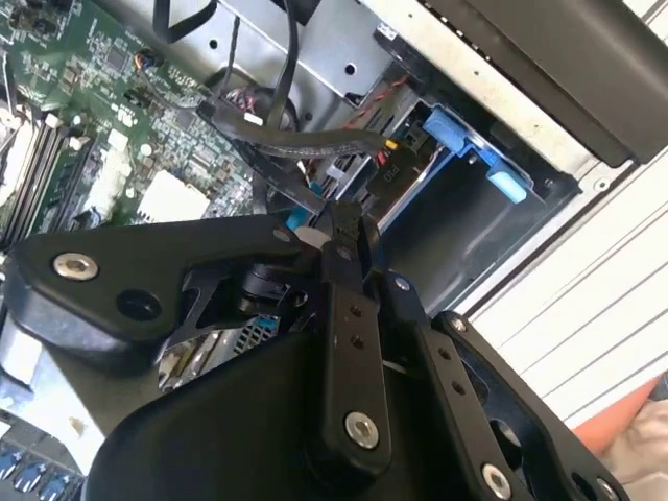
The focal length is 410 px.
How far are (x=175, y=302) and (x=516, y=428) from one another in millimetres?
79

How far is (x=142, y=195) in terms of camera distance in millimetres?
327

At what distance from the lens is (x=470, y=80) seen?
0.440 ft

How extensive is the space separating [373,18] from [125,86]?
19.5 centimetres

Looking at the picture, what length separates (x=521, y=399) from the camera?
95 millimetres

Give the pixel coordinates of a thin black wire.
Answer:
(314, 146)

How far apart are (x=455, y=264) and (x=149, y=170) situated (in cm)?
24.1

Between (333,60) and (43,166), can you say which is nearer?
(333,60)

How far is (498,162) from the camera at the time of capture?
0.523 ft

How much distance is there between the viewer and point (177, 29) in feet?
0.777

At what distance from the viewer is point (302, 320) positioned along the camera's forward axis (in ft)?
0.326

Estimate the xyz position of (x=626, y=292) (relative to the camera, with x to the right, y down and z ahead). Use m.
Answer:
(0.250, 0.037, 0.349)

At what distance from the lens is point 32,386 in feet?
0.226

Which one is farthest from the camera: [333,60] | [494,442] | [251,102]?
[251,102]

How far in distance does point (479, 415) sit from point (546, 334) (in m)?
0.343

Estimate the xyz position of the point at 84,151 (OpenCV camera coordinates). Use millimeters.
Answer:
(-188, -74, 308)

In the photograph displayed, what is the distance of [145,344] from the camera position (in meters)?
0.066

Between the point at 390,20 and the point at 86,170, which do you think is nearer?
the point at 390,20
